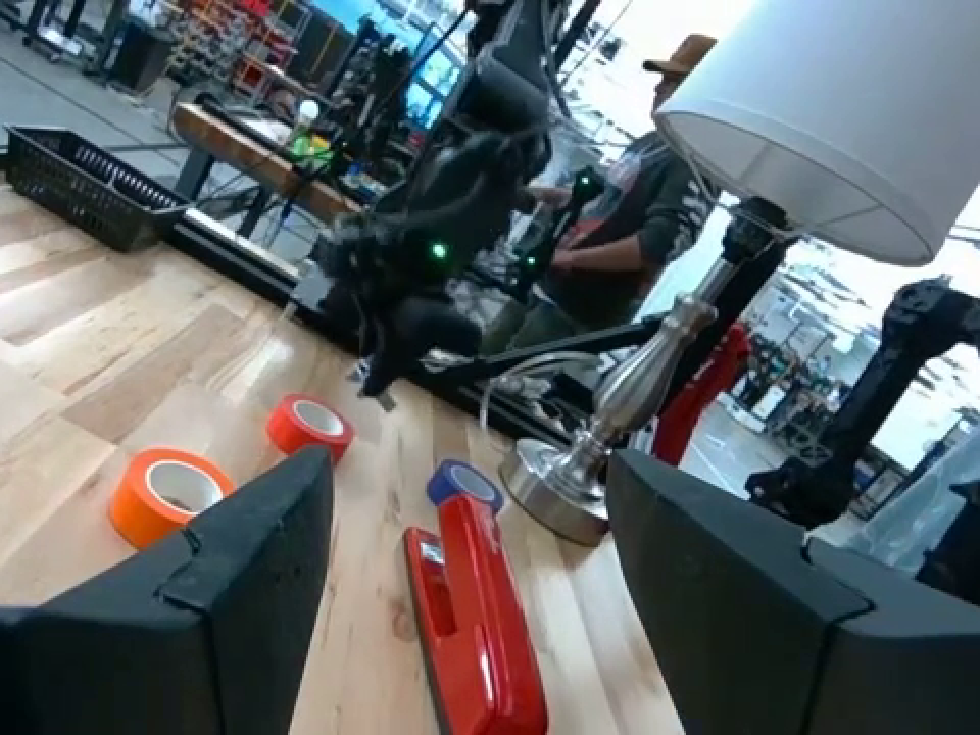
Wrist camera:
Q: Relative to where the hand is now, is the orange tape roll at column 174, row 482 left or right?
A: left
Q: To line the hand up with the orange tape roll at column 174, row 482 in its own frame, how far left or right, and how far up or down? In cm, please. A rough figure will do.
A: left by 14 cm; down by 13 cm
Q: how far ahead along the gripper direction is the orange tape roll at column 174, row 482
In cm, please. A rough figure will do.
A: 23 cm
